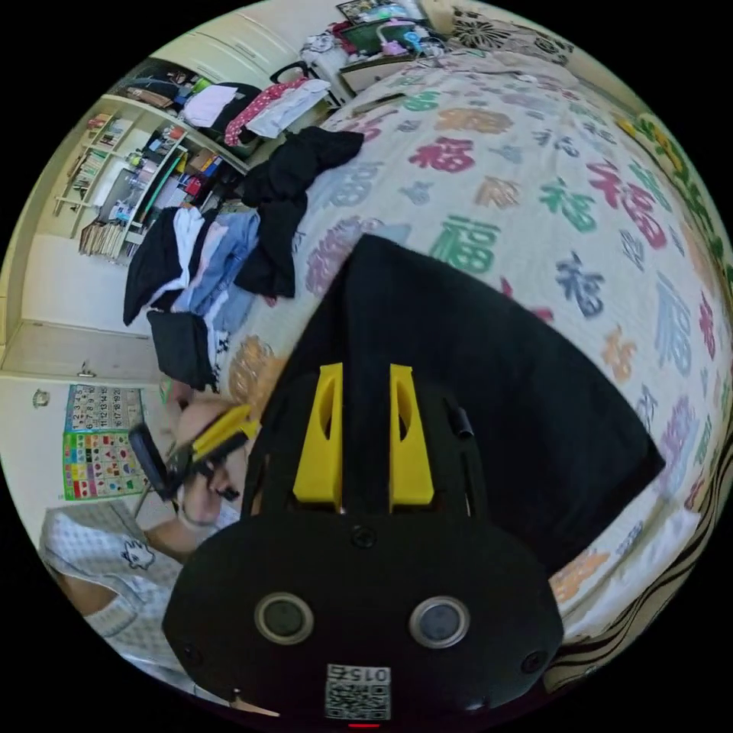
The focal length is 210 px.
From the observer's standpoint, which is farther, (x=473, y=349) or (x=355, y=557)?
(x=473, y=349)

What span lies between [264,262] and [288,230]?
80 mm

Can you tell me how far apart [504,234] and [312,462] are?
0.346 meters

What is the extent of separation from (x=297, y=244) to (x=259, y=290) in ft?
0.403

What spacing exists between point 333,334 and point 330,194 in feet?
1.070

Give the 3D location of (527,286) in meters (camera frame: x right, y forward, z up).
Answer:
(0.205, 0.218, 0.110)

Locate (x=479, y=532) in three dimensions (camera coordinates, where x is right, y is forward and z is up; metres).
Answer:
(0.030, 0.043, -0.043)

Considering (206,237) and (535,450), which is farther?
(206,237)

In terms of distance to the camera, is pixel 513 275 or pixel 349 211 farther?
pixel 349 211

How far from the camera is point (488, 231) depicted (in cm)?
23.9

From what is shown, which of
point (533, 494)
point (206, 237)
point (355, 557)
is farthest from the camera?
point (206, 237)

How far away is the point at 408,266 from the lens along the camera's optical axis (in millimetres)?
277

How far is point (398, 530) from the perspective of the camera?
1.81 inches

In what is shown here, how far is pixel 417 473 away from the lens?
0.065m

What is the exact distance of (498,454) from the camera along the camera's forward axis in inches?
8.71

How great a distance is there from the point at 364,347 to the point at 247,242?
0.344 m

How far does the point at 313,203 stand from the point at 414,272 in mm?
318

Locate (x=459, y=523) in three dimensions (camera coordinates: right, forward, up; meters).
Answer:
(0.024, 0.046, -0.041)

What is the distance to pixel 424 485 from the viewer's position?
62 mm

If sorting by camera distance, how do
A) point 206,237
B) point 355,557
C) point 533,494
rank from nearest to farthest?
point 355,557, point 533,494, point 206,237

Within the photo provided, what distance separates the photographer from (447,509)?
0.055 meters

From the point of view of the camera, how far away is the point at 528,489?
199mm

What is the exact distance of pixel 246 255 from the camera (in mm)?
366
